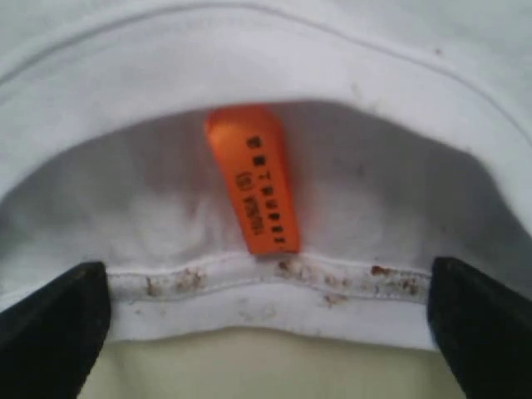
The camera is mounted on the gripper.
distance gripper fingertips→the stained back collar at [274, 283]? Give it in mm. Number only. Answer: 3
